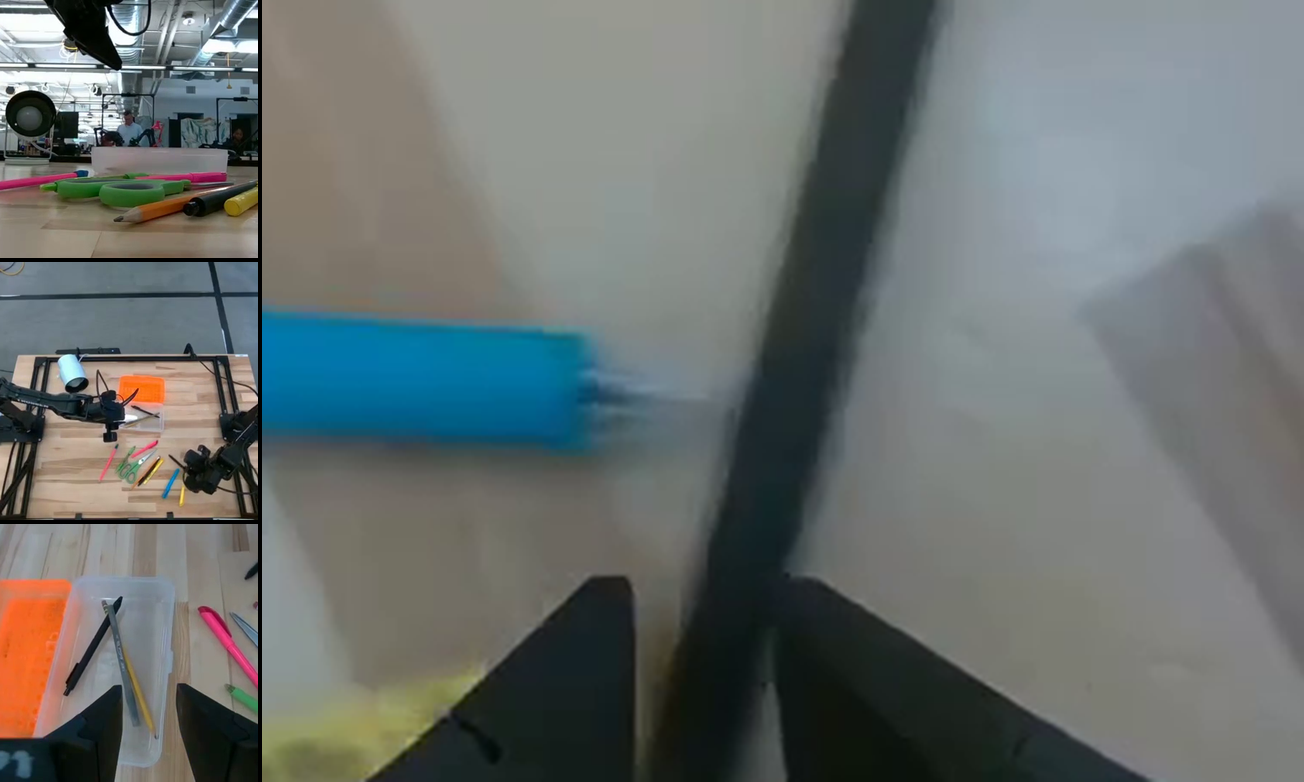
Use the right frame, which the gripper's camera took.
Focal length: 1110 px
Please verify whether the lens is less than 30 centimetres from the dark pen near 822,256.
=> yes
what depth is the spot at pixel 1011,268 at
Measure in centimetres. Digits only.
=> 12.4
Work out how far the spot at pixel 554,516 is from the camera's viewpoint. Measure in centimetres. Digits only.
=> 12.3
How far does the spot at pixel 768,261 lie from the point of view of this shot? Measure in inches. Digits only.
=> 4.9
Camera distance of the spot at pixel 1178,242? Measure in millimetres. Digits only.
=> 124
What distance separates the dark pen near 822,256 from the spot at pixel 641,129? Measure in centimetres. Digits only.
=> 2.6
